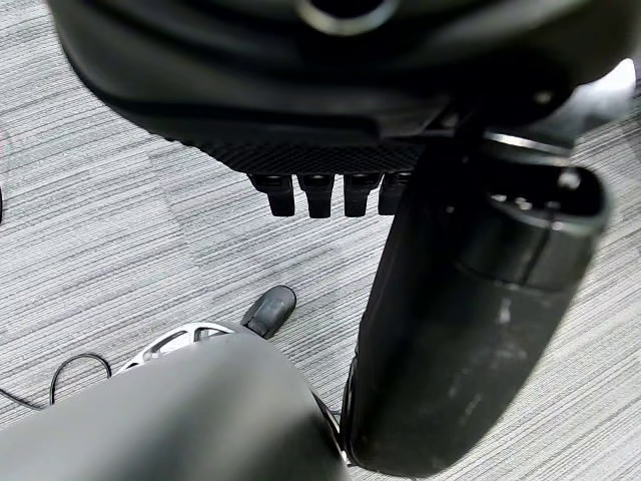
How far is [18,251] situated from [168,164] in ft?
1.011

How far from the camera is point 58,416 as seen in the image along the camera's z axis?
96 millimetres

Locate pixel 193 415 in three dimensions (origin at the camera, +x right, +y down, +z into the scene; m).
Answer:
(-0.043, 0.050, 0.092)

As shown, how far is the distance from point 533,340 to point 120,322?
26.99 inches

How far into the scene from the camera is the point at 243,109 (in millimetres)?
55

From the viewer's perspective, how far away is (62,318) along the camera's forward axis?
0.556 metres

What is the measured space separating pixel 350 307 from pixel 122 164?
1.723 ft

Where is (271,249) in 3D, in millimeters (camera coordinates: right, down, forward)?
(-127, -2, 613)

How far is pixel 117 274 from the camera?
57.4 cm

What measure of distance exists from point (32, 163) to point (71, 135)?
0.088m

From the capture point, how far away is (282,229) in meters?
0.618

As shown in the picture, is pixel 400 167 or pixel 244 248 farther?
pixel 244 248

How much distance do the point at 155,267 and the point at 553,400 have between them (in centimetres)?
86.4

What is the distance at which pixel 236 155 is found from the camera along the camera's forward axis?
7.5 cm

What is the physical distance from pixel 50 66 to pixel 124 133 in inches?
8.29

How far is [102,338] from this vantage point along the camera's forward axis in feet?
1.842

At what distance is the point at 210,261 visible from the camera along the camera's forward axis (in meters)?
0.597

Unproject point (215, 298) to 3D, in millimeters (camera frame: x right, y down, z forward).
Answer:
(-232, 93, 591)

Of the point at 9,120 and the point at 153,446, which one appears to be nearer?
the point at 153,446

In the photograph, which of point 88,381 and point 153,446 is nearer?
point 153,446

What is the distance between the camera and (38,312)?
21.74 inches
